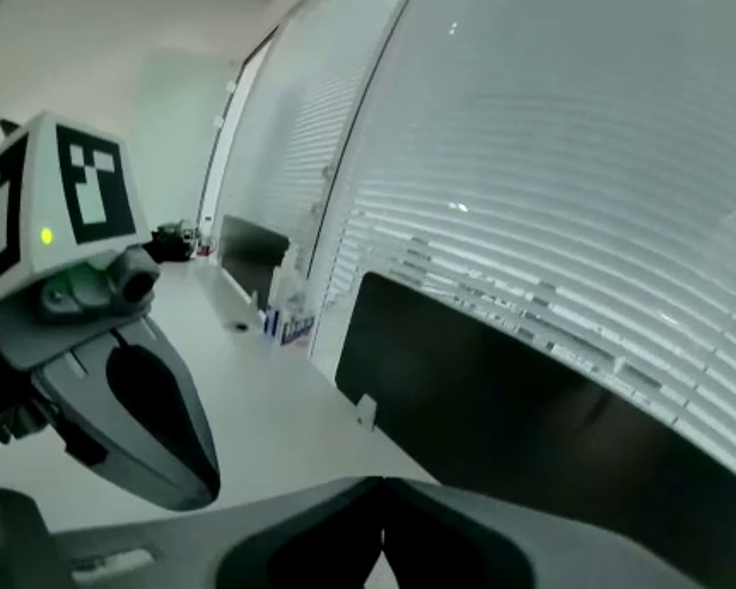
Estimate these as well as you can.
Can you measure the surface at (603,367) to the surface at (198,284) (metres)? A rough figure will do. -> about 1.16 meters
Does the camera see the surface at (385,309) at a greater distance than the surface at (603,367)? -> yes
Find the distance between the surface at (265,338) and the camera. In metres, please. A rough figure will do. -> about 0.64 meters
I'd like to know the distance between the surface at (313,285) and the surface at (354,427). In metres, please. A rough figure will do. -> about 0.35 meters
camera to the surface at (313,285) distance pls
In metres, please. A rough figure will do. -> about 0.62 meters
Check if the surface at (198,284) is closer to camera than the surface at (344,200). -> no
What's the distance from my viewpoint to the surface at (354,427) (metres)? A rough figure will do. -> about 0.41 meters
